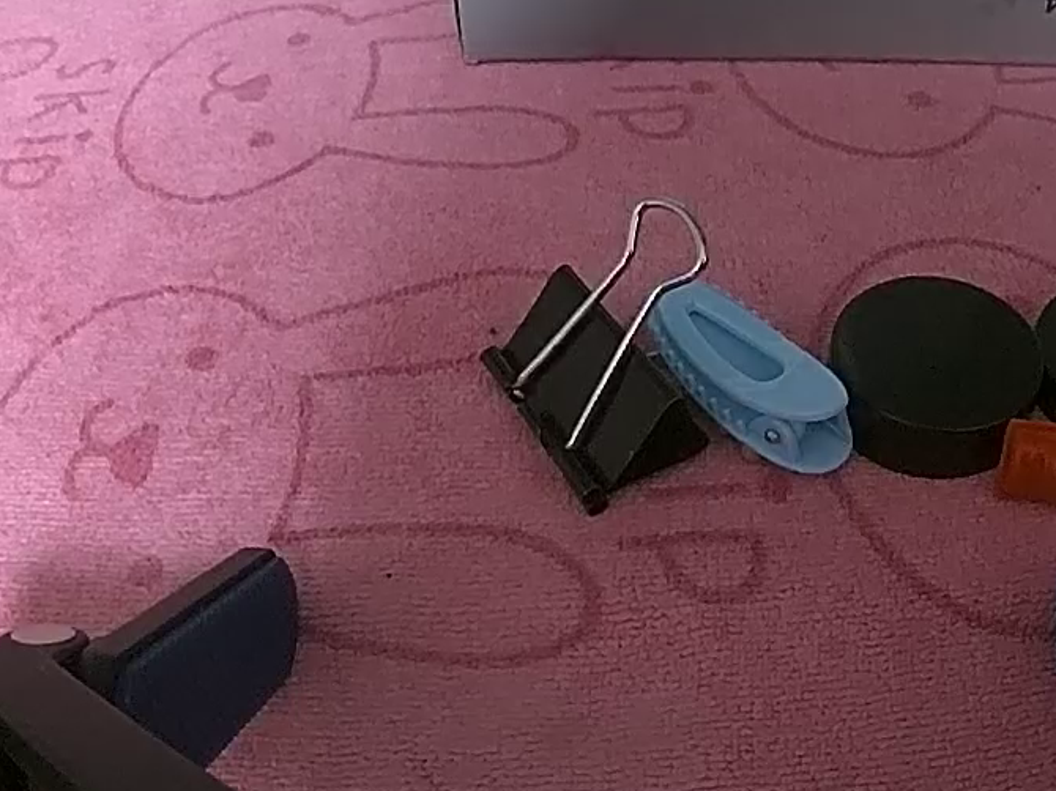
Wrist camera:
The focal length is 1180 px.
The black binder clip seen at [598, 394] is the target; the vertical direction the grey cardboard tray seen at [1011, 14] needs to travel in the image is down.
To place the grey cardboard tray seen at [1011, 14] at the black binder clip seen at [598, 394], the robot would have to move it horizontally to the left in the image.
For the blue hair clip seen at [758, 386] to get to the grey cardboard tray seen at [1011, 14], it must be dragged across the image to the right.
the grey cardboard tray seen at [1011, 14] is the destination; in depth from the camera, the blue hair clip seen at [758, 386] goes farther
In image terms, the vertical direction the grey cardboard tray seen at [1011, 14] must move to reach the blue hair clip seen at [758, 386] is down.
